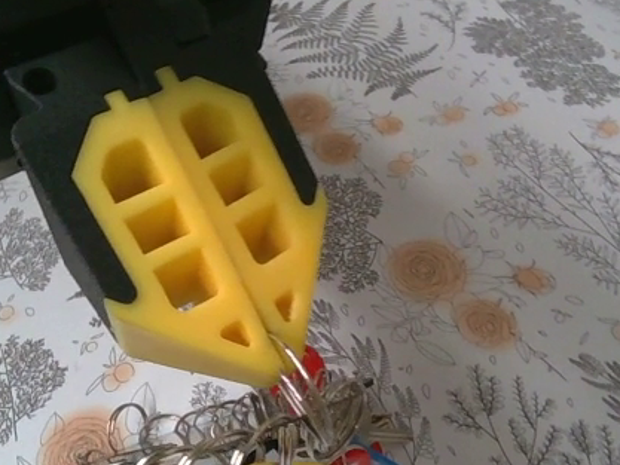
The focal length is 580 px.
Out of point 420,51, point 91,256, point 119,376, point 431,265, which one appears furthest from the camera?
point 420,51

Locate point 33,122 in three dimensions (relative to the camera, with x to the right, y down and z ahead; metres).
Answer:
(-0.051, -0.020, 0.105)

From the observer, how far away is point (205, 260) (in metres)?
0.114

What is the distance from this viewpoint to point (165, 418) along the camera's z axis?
0.872 ft

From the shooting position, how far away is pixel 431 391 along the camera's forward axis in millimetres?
271

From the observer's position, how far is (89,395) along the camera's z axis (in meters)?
0.274

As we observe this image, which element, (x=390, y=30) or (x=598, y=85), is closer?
(x=598, y=85)

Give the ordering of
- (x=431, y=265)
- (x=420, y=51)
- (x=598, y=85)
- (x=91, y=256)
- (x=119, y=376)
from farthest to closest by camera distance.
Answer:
(x=420, y=51) > (x=598, y=85) > (x=431, y=265) > (x=119, y=376) > (x=91, y=256)

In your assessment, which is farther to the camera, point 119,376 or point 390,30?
point 390,30

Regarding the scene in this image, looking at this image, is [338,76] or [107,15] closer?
[107,15]

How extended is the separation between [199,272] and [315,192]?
1.18 inches

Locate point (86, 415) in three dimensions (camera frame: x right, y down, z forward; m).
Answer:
(-0.107, 0.088, 0.267)

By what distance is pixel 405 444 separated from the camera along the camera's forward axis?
256mm

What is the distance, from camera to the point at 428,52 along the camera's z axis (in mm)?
435

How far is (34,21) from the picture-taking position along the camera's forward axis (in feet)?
0.355

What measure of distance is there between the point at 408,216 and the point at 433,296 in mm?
55

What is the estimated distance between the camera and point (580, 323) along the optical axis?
0.292 metres

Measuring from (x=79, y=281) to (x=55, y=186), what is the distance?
24mm

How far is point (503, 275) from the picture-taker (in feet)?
1.020

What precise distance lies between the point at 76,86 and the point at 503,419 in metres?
0.231

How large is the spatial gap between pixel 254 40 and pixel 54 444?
208mm

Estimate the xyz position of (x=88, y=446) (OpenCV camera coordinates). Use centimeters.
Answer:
(-10.3, 9.9, 25.8)

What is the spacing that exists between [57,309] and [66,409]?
0.196 feet
